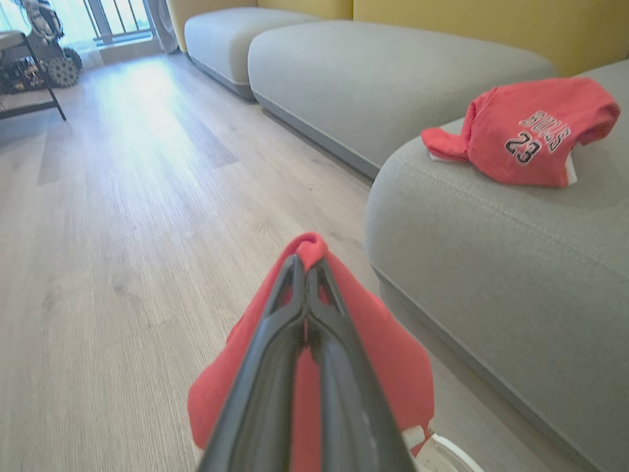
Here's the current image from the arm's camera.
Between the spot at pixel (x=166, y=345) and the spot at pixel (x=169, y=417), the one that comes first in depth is the spot at pixel (x=169, y=417).
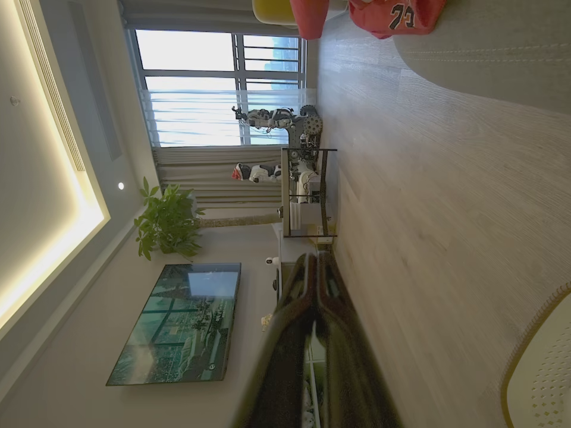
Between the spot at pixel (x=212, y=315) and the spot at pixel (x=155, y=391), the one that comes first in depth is the spot at pixel (x=155, y=391).
